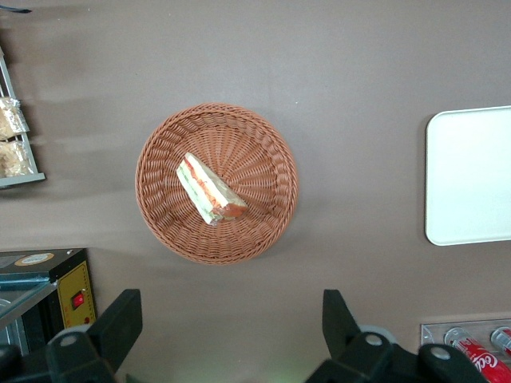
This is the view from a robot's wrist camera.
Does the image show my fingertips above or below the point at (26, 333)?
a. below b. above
b
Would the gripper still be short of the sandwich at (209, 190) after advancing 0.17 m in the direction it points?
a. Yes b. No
a
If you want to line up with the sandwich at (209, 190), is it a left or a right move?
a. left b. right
a
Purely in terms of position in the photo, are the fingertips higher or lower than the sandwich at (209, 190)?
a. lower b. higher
a
